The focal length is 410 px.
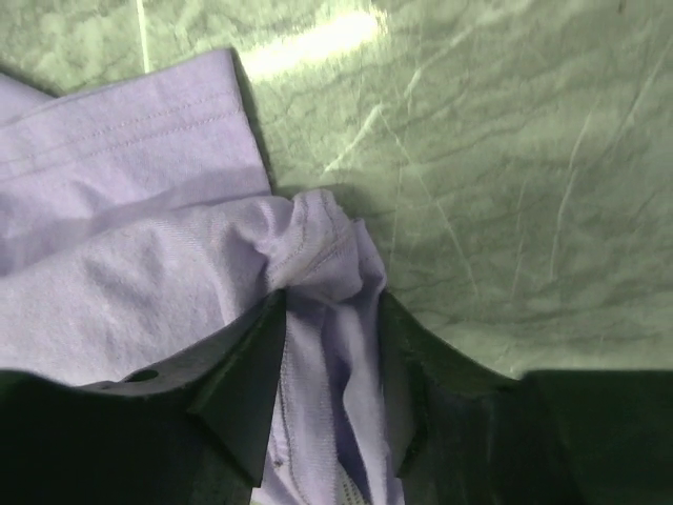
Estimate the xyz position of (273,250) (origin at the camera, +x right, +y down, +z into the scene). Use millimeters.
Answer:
(-24, 0, 141)

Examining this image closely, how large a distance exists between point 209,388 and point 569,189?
0.106 m

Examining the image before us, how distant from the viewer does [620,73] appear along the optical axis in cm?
10.1

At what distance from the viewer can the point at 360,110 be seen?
0.410ft

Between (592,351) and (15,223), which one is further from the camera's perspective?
(15,223)

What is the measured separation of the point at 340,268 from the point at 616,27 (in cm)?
9.9

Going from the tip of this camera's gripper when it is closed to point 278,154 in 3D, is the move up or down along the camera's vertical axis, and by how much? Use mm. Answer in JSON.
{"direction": "up", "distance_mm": 51}

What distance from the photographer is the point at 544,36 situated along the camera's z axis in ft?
0.337

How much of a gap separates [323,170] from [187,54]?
5.9 cm

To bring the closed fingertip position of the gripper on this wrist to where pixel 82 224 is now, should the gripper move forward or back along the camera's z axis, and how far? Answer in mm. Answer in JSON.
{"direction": "forward", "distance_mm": 20}

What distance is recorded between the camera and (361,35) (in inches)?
4.56

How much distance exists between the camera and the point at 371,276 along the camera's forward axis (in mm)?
144

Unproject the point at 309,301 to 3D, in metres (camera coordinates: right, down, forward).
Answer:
(-0.012, 0.018, 0.146)

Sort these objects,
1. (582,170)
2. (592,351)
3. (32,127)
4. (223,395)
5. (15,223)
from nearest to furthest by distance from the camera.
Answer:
(223,395), (582,170), (592,351), (32,127), (15,223)

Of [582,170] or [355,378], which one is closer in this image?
[582,170]

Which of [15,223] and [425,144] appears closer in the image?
[425,144]

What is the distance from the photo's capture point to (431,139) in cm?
12.2

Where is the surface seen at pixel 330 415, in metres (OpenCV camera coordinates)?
(-0.005, 0.059, 0.148)

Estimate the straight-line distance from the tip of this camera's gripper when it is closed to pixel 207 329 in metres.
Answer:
0.046

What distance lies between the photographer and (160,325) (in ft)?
0.497

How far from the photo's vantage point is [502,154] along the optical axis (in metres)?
0.118

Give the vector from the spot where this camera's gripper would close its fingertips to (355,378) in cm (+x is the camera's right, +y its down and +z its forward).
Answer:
(0.9, 2.8, 0.0)

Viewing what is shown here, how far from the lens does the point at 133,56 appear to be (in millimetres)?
142

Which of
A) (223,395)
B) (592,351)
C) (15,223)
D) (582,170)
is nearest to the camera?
(223,395)

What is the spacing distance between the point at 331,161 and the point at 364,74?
0.029 m

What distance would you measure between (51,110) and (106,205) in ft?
0.128

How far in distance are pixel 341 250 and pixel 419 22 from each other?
0.070 metres
